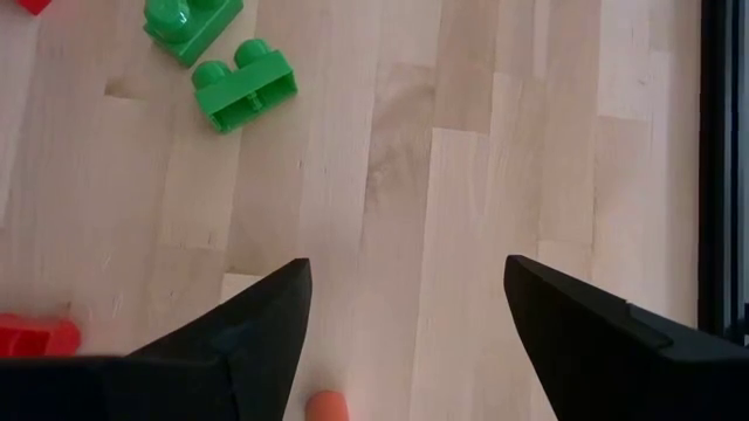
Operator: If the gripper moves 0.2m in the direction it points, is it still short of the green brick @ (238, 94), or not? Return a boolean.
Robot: False
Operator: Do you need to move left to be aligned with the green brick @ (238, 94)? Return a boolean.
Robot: True
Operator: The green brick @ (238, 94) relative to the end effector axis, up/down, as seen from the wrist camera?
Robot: 0.041m up
